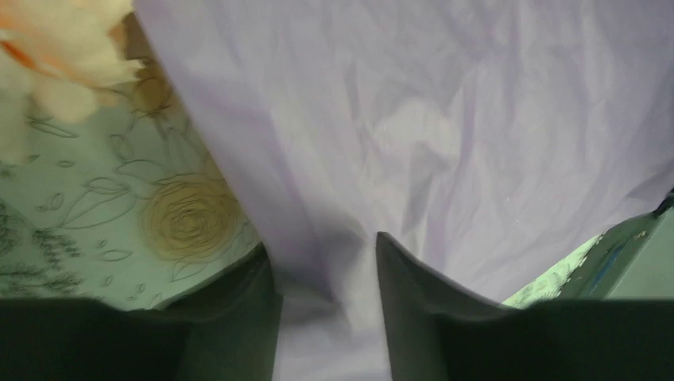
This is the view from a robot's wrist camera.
Q1. How far into the scene is the spot at (316, 322), counting from the camera in millimeters?
A1. 188 mm.

Q2. From the camera, how far is the spot at (379, 359) in millimeters?
A2. 224 mm.

Q3. Range to the spot at (98, 289) in millimeters?
A3. 134 mm.

Q4. Give me the depth of the spot at (235, 330). (in millimeters)
A4. 73 mm.

Q5. how far away is the spot at (137, 48) from the camera in this shot
(in millimeters)
A5. 117 mm.

Q6. Please tell me the depth of the spot at (238, 309) as seen from the camera. (in millimeters)
A6. 74 mm.

